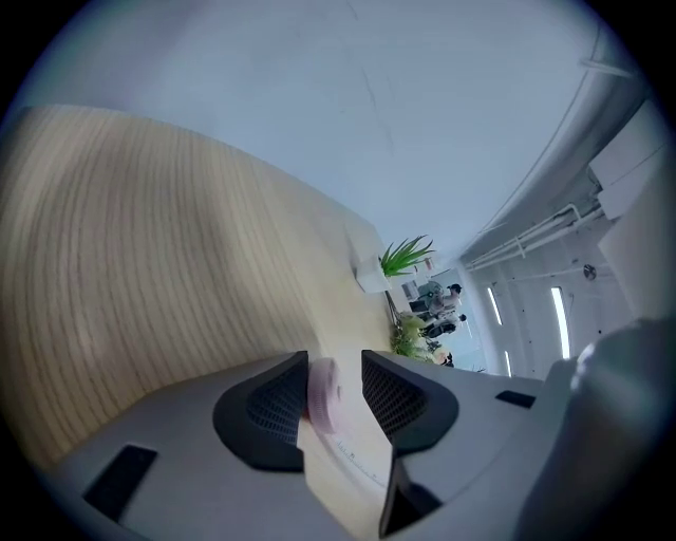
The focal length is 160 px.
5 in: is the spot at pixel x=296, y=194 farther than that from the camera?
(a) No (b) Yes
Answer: (b)
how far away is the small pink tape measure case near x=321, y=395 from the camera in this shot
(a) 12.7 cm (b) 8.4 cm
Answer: (b)
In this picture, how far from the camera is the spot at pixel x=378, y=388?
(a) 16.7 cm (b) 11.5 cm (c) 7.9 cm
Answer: (c)
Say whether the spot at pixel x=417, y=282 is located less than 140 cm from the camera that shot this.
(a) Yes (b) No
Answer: (b)
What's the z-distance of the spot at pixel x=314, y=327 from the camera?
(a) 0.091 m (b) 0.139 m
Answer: (b)
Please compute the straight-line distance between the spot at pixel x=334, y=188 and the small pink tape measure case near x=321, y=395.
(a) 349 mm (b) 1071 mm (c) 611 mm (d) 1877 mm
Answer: (c)
